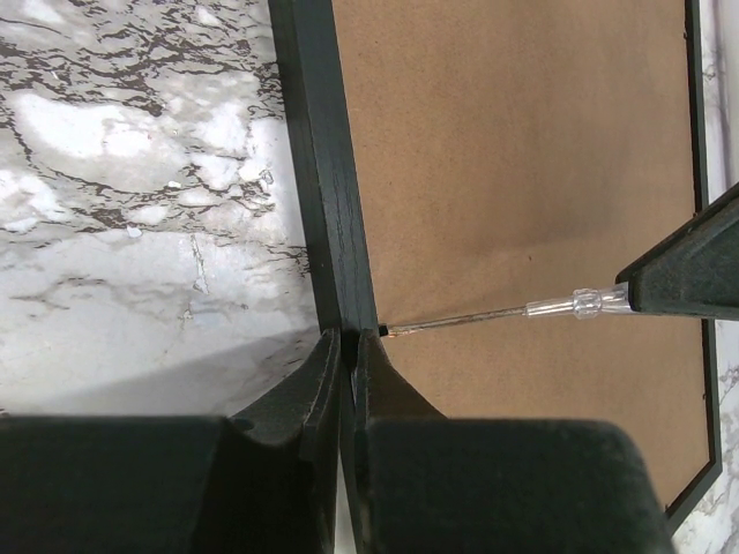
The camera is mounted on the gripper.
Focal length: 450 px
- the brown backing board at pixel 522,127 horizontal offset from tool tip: 3.0 inches right
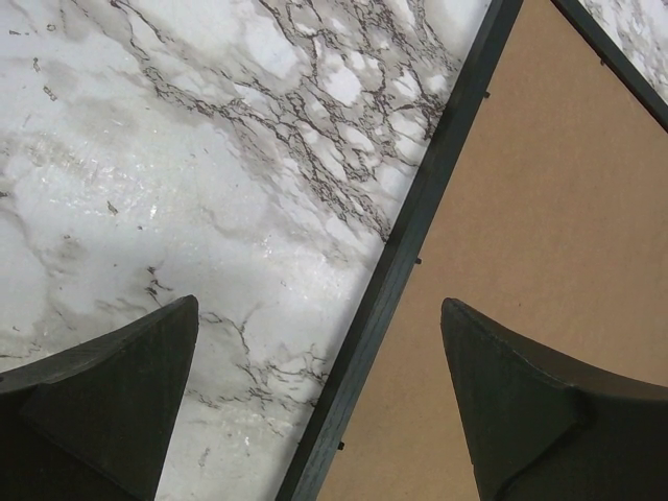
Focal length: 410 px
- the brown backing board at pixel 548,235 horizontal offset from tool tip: 6.3 inches right
